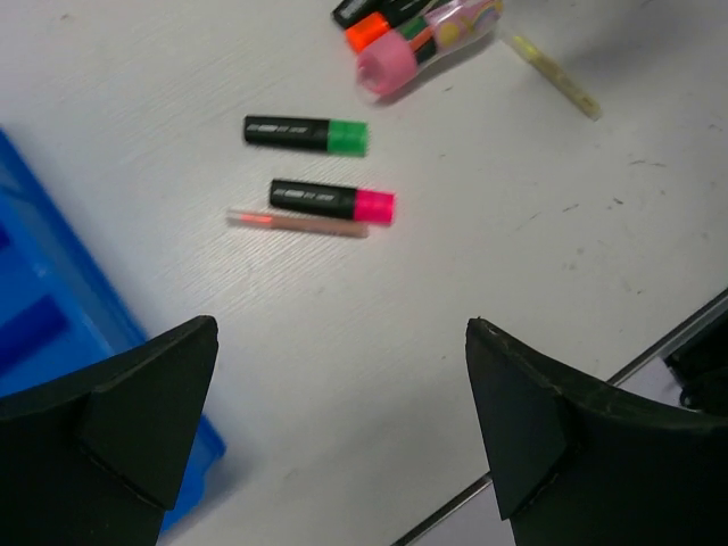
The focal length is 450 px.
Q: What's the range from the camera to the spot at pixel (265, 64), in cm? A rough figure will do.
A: 39 cm.
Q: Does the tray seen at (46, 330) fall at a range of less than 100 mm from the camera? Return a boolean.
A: False
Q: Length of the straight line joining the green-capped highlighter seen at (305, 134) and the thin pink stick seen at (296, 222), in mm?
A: 74 mm.
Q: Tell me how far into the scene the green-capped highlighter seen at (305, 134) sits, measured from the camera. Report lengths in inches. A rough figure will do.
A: 15 in.
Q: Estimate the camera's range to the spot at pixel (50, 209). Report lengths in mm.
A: 356 mm.
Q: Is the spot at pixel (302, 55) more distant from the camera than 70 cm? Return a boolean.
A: False
